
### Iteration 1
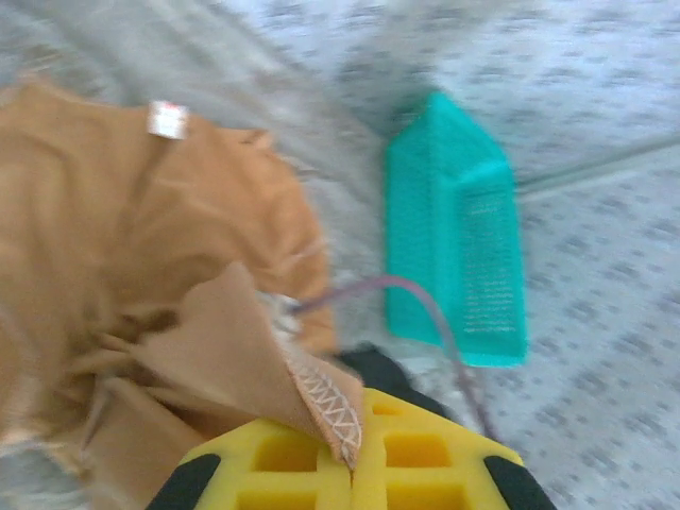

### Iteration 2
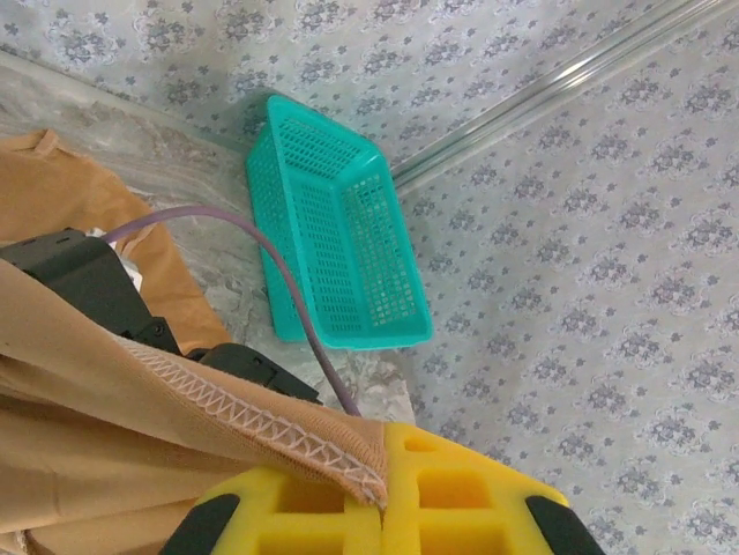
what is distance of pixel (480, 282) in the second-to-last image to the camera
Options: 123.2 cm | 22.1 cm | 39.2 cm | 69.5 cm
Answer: 69.5 cm
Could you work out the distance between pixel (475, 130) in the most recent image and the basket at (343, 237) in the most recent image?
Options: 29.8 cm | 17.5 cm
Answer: 29.8 cm
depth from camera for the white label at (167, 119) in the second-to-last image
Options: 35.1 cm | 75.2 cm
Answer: 35.1 cm
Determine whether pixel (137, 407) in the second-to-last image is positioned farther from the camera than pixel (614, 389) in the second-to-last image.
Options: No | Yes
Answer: No
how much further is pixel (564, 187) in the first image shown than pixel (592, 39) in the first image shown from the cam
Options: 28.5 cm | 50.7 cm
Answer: 28.5 cm
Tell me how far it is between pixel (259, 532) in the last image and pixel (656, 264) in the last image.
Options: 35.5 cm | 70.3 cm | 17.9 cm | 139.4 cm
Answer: 70.3 cm
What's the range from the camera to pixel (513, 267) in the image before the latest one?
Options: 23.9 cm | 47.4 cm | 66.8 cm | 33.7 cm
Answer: 66.8 cm
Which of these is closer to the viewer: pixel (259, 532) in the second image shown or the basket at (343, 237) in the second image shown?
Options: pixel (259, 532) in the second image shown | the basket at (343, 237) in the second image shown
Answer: pixel (259, 532) in the second image shown
